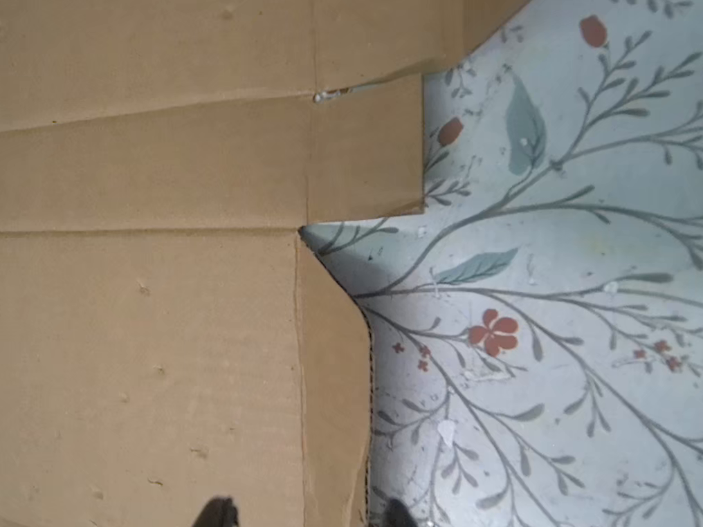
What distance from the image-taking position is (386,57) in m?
0.173

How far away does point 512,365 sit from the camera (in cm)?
17.0

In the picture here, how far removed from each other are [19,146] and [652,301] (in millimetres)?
292

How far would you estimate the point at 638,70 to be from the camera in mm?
152

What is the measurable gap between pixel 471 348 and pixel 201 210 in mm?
125

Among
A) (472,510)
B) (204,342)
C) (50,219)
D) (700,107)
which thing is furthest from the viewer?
(50,219)

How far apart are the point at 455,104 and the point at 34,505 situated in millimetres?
297

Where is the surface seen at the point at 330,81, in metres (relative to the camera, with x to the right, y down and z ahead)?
(-0.009, -0.066, 0.180)

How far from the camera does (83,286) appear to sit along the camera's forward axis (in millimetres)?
226

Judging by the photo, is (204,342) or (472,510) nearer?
(472,510)

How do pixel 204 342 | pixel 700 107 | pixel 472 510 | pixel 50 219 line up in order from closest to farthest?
1. pixel 700 107
2. pixel 472 510
3. pixel 204 342
4. pixel 50 219

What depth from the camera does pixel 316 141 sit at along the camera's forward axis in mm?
183

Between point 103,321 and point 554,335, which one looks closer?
point 554,335

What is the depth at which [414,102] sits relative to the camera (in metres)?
0.171

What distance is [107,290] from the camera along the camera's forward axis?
0.726 feet

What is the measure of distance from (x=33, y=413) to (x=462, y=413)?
230mm

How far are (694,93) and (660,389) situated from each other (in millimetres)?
85

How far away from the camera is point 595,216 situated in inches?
6.24

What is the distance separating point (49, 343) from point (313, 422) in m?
0.156

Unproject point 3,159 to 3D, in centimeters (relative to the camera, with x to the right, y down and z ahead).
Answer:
(-19.3, -5.4, 23.8)

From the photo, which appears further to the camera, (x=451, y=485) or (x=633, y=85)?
(x=451, y=485)

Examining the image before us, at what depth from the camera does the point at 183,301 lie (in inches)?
8.18

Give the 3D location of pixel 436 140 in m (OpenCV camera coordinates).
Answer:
(0.029, -0.042, 0.171)
